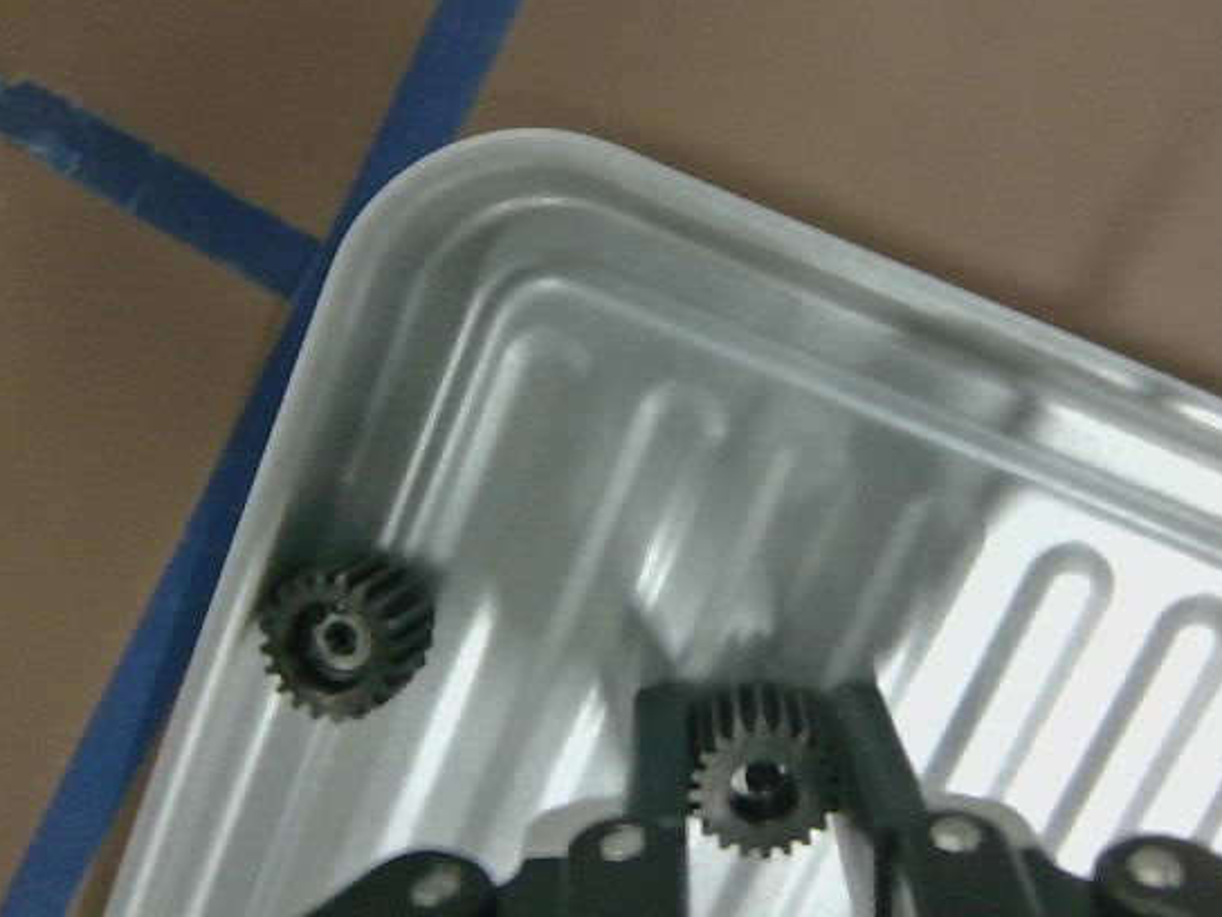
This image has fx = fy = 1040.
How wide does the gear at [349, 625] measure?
approx. 2.2 cm
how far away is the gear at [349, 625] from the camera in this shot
approx. 14.5 cm
